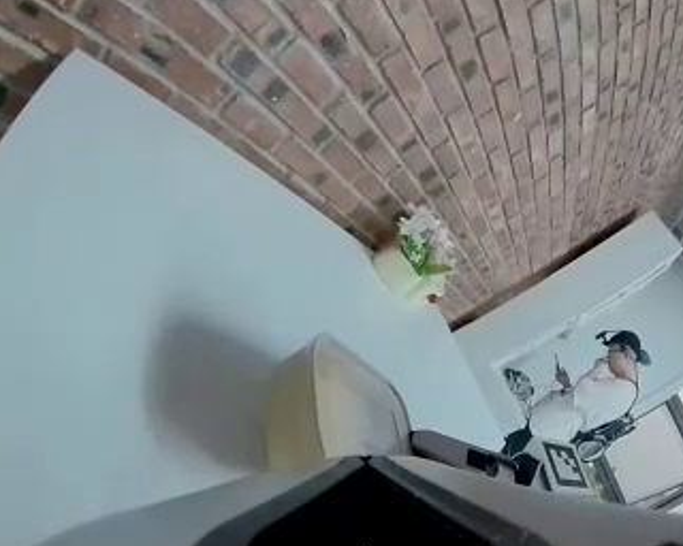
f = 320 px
viewer distance to the person: 124.5 centimetres
the surface at (641, 393) to the surface at (173, 107) straight line: 291.9 centimetres
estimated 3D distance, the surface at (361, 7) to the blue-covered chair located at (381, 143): not visible
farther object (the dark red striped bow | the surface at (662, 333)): no dark red striped bow in this image
